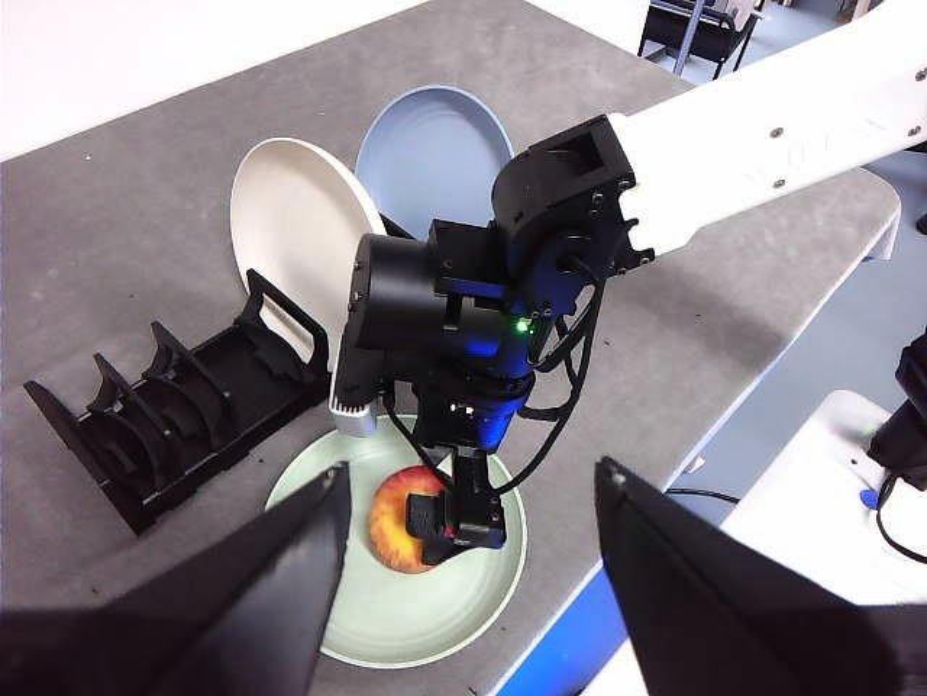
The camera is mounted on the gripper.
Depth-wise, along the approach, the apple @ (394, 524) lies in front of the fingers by 28 cm.
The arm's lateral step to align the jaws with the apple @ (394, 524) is 6 cm to the left.
